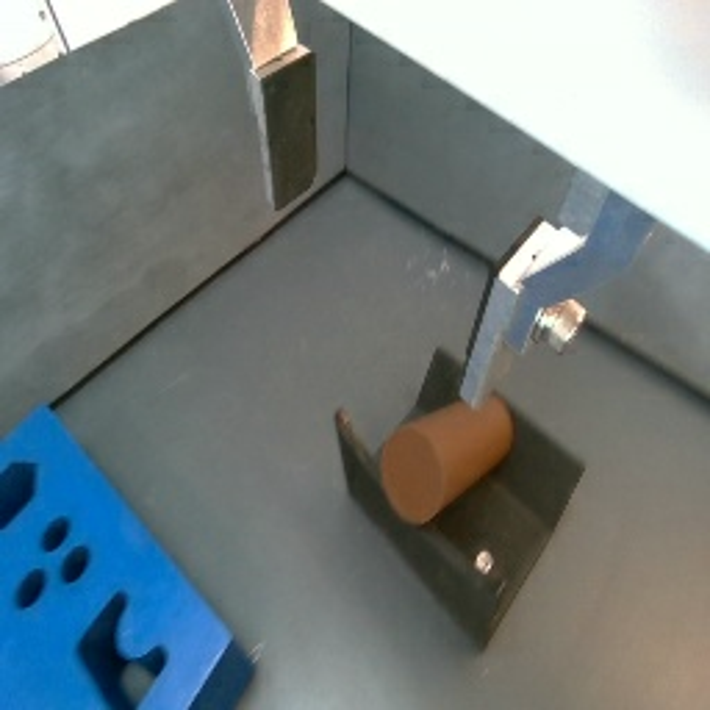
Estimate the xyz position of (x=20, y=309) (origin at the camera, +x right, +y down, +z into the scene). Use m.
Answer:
(-0.301, -0.034, 0.397)

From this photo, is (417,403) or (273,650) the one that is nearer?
(273,650)

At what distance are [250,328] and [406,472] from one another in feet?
0.792

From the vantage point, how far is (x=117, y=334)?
1.415 feet

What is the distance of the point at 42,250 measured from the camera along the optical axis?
40.5cm

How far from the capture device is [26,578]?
27.1 centimetres

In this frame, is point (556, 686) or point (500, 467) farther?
point (500, 467)

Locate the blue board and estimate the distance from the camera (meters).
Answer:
[84, 597], 0.258 meters

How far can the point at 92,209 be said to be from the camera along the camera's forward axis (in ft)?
1.391

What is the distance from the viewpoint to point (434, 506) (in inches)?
9.02

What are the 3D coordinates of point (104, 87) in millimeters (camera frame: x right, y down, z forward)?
(-244, -204, 432)

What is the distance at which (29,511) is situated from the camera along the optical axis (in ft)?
0.964

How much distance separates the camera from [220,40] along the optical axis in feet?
1.580

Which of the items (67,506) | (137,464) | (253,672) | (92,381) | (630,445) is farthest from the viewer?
(92,381)

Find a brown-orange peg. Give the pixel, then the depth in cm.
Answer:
(445,459), 22.9 cm

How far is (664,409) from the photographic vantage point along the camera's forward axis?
0.330 meters

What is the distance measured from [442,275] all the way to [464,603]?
25.5cm

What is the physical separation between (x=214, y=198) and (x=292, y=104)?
37.2 cm

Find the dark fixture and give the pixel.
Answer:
(536, 544)

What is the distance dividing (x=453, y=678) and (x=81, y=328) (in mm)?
395
